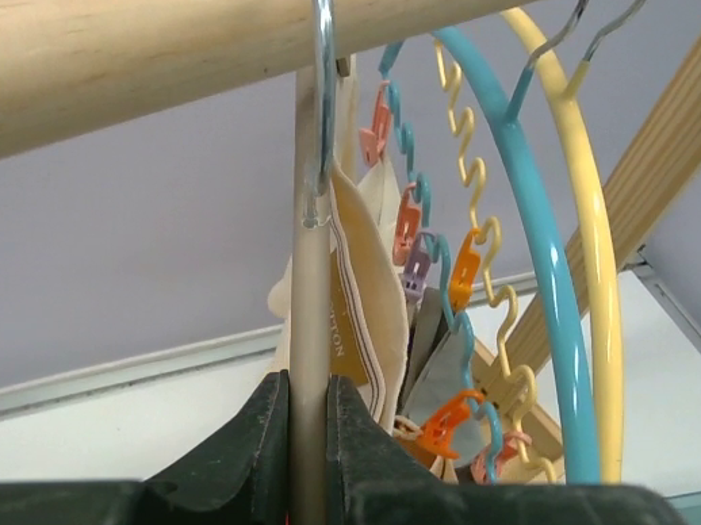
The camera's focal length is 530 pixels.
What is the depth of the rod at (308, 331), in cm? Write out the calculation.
True size ≈ 1.0 cm
Opposite edges: (291, 331), (329, 331)
Size in pixels = 329 − 291 = 38 px
Depth = focal length × true size ÷ size in pixels = 530 × 1.0 ÷ 38 = 13.9 cm
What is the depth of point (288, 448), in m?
0.11
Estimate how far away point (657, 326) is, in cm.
79.3
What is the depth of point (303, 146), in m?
0.16
